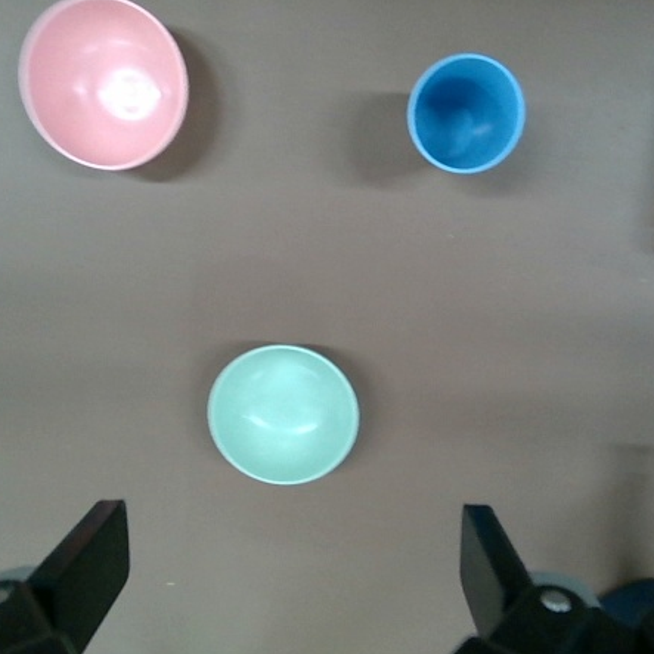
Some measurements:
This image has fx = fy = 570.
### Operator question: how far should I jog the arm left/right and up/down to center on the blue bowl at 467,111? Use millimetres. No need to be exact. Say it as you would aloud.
right: one hundred thirty millimetres, then up: one hundred ninety-five millimetres

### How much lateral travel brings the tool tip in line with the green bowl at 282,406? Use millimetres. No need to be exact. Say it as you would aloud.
left: forty millimetres

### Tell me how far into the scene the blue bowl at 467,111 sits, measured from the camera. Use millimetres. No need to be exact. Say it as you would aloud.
five hundred seven millimetres

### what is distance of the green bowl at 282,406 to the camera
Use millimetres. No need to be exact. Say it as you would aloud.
five hundred seventy-three millimetres

